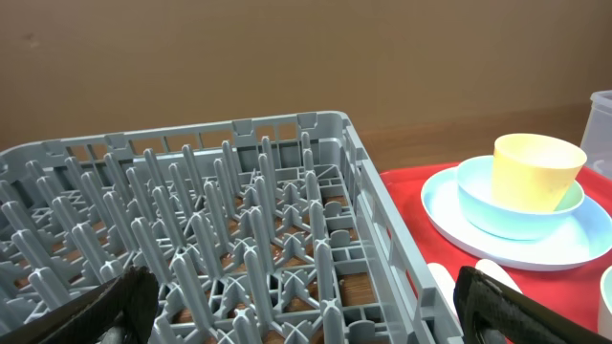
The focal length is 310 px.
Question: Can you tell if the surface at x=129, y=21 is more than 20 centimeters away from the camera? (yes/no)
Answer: Yes.

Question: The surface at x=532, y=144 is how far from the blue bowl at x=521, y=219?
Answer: About 8.6 centimeters.

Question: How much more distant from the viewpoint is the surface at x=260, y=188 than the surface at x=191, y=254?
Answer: About 5.1 centimeters.

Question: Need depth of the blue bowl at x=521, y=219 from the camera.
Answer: About 30.5 centimeters.

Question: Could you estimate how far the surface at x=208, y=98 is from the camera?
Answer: About 56.0 centimeters.

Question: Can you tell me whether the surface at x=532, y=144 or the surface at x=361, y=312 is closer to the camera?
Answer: The surface at x=361, y=312.

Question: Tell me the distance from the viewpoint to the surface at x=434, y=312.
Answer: About 17.5 centimeters.

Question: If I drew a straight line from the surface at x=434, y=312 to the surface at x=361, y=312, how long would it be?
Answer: About 9.4 centimeters.

